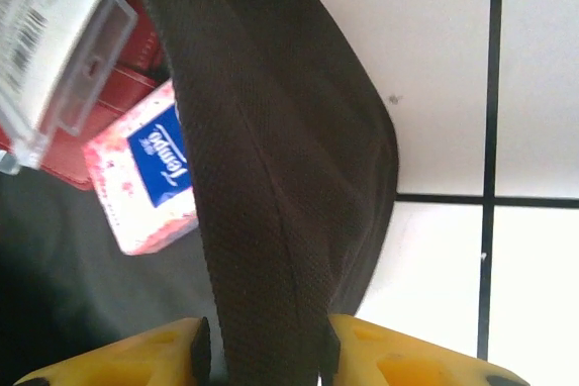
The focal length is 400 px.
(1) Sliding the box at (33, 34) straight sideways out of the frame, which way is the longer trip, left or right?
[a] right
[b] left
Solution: [a]
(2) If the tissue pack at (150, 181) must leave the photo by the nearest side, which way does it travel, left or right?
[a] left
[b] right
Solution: [a]
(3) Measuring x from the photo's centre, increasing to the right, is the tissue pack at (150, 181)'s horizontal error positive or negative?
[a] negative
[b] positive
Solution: [a]
